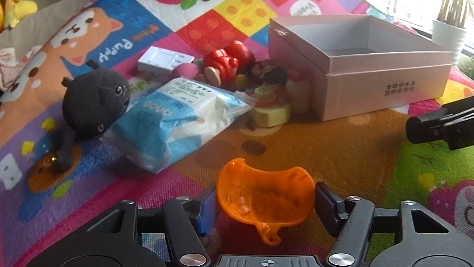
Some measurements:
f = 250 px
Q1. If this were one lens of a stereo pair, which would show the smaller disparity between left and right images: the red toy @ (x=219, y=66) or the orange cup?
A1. the red toy

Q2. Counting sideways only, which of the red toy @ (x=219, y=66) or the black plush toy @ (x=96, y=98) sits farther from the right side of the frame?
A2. the black plush toy

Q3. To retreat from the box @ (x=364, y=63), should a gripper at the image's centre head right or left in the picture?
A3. left

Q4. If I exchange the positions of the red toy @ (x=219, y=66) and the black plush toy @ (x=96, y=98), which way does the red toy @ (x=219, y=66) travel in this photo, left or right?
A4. left

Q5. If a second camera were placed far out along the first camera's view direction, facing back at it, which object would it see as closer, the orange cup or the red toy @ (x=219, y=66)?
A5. the red toy

